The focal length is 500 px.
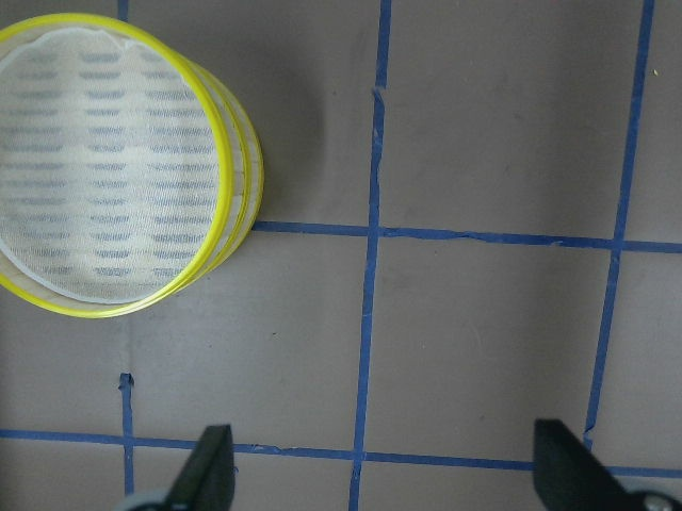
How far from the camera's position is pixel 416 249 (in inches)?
18.99

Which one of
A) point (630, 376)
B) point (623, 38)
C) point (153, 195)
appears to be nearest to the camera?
point (153, 195)

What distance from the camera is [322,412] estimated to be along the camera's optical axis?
0.515 m

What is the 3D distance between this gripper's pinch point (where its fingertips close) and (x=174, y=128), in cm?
30.8

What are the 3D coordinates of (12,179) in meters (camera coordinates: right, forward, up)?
(-0.263, 0.392, 0.061)

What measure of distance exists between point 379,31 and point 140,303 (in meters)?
0.313

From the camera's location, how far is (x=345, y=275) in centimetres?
48.9

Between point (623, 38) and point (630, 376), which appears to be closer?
point (623, 38)

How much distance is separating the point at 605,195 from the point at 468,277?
14.9 cm

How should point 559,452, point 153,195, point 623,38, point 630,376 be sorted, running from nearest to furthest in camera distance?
point 559,452
point 153,195
point 623,38
point 630,376

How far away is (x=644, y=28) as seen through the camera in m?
0.441

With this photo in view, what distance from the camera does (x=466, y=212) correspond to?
475mm

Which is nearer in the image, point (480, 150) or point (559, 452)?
point (559, 452)

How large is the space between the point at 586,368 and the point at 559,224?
151mm

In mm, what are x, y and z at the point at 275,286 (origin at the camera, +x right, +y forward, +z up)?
(-67, 493, -31)

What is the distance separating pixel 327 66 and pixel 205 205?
0.176 m

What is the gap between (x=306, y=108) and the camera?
462 millimetres

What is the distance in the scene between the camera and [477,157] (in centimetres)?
46.5

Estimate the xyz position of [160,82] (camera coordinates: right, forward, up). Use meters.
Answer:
(-0.139, 0.378, 0.132)

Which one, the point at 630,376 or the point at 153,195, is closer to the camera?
the point at 153,195

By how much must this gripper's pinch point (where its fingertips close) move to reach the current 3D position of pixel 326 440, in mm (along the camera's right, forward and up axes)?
(-29, 360, -137)

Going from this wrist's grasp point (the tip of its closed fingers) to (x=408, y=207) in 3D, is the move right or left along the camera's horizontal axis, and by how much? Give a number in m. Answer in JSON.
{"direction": "right", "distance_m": 0.051}

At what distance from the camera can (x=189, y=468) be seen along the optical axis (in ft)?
0.393

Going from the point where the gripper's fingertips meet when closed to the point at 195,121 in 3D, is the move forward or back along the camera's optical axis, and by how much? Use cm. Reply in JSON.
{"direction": "forward", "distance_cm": 22.2}

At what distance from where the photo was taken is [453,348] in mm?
499

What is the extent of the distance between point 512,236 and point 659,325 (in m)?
0.173

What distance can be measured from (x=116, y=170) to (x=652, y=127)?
47.2 centimetres
